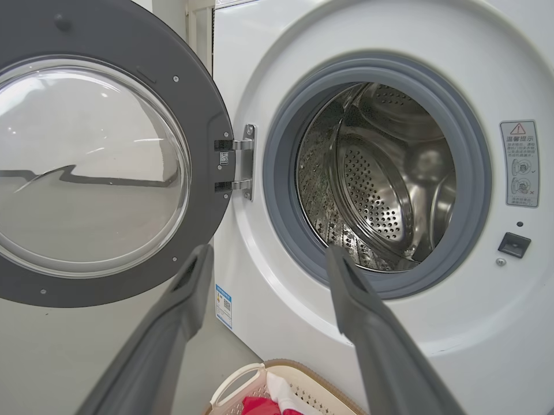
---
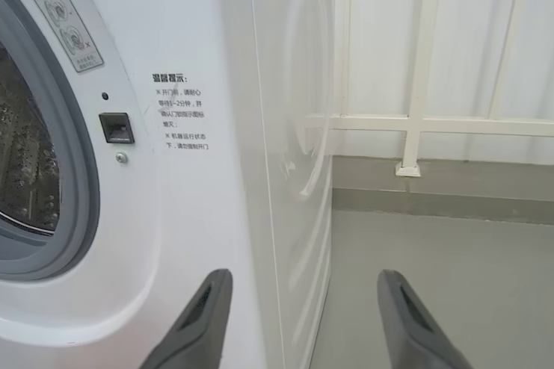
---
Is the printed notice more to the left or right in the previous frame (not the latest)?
right

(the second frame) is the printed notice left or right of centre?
left

